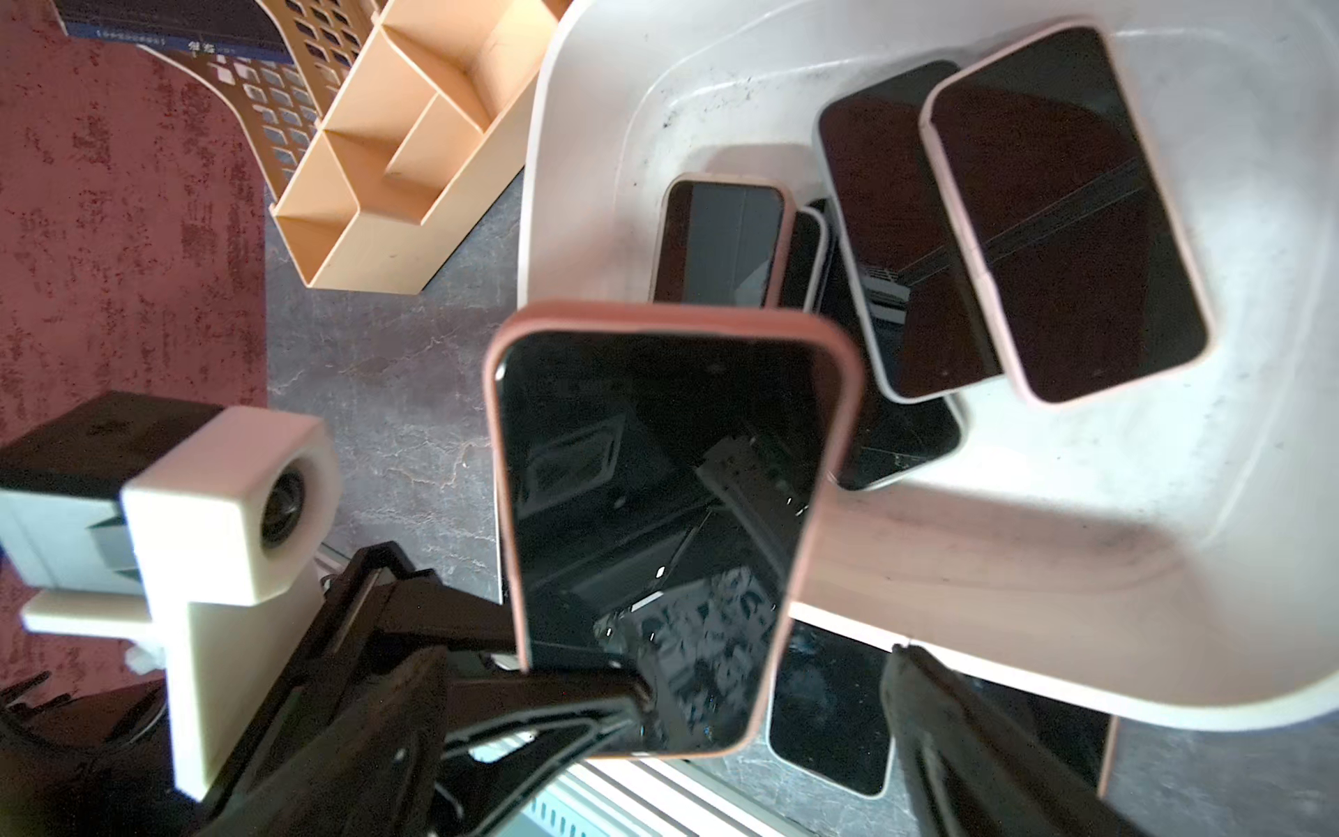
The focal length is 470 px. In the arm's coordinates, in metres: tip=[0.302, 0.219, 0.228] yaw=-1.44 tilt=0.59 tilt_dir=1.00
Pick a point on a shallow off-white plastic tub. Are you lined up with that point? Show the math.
Shallow off-white plastic tub: pixel (1109, 562)
Spot straight below the gripper: (719, 610)
Offset right in the picture ≈ 0.132 m
Offset up in the picture ≈ -0.027 m, after correcting for the viewing angle (in raw pixels, the point is above the landing spot)
Picture right, in the arm's axes = (cos(yaw), sin(yaw)) = (cos(-1.44), sin(-1.44)) = (0.130, -0.991)
Picture up, in the arm's axes = (-sin(yaw), cos(yaw)) = (0.991, 0.130)
Move = offset right × picture right + offset up × picture up = 0.132 × (0.130, -0.991) + (-0.027) × (0.991, 0.130) = (-0.010, -0.134) m
Target = tip + move = (0.302, 0.219) + (-0.010, -0.134) = (0.292, 0.085) m
Distance to move = √((-0.010)² + (-0.134)²) = 0.134 m
Lined up (within 0.02 m)? 0.134 ≥ 0.02, so no
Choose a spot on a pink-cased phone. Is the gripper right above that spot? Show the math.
Pink-cased phone: pixel (983, 283)
Spot straight below the gripper: (719, 610)
Offset right in the picture ≈ 0.071 m
Offset up in the picture ≈ 0.097 m
Picture right, in the arm's axes = (cos(yaw), sin(yaw)) = (cos(-1.44), sin(-1.44)) = (0.130, -0.991)
Picture up, in the arm's axes = (-sin(yaw), cos(yaw)) = (0.991, 0.130)
Move = offset right × picture right + offset up × picture up = 0.071 × (0.130, -0.991) + 0.097 × (0.991, 0.130) = (0.105, -0.058) m
Target = tip + move = (0.302, 0.219) + (0.105, -0.058) = (0.407, 0.161) m
Distance to move = √(0.105² + (-0.058)²) = 0.120 m
Lined up (within 0.02 m)? 0.120 ≥ 0.02, so no
